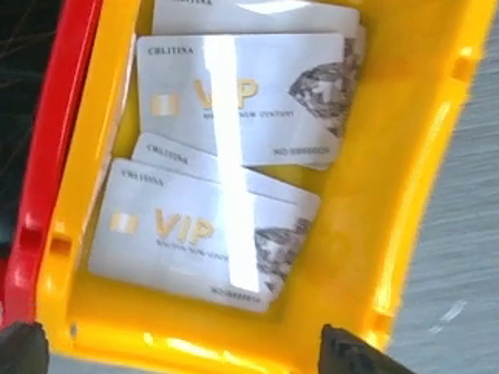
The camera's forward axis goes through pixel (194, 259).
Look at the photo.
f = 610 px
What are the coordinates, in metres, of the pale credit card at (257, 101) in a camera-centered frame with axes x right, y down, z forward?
(0.026, -0.066, 0.254)
